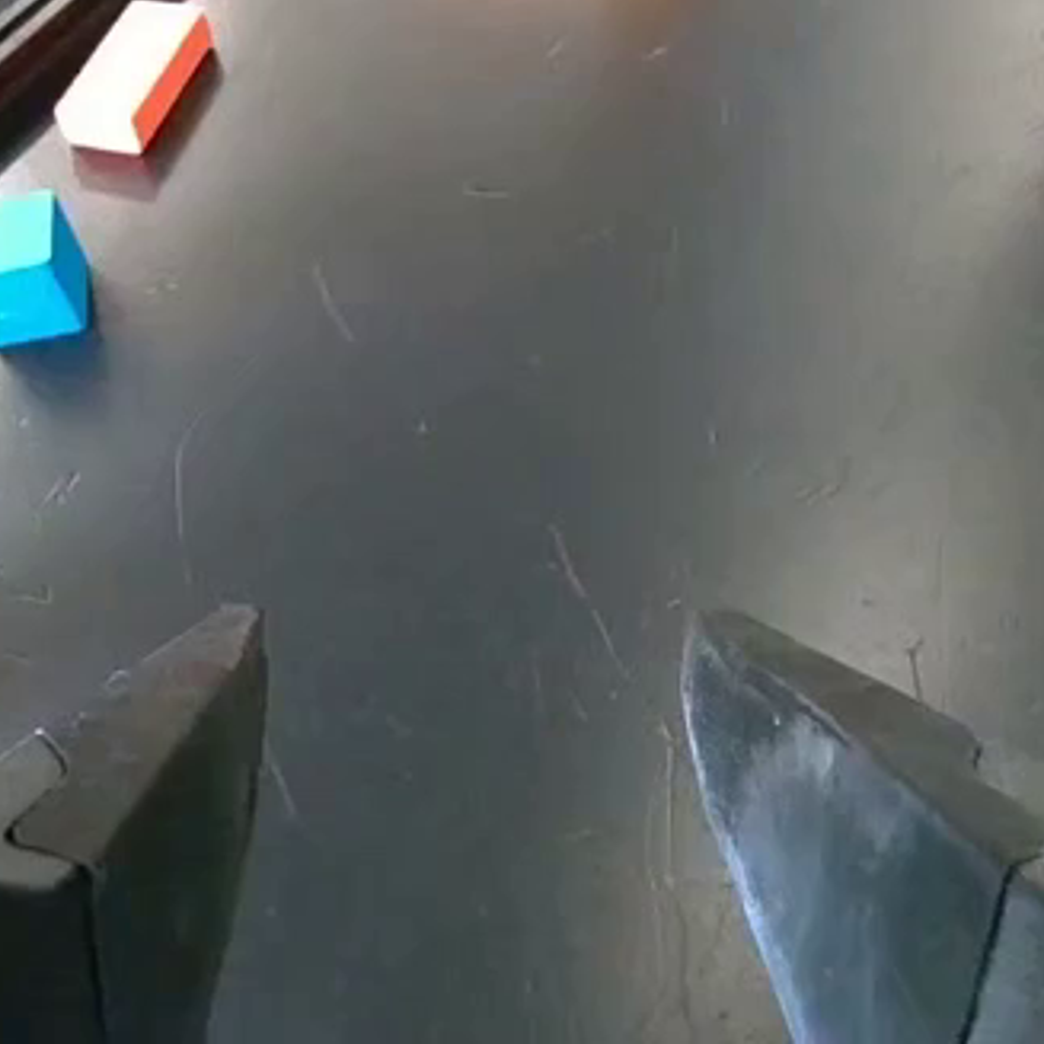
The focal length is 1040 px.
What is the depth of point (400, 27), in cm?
36.9
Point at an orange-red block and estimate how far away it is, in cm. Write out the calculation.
Location: (126, 87)
Endpoints: (96, 51), (174, 101)
Apparent size = √((174 − 96)² + (101 − 51)²) = 93 px
True size ≈ 3.3 cm
Distance from the camera = focal length × true size / apparent size = 1040 × 3.3 / 93 = 36.9 cm
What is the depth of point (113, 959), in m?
0.063
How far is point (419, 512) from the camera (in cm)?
26.5
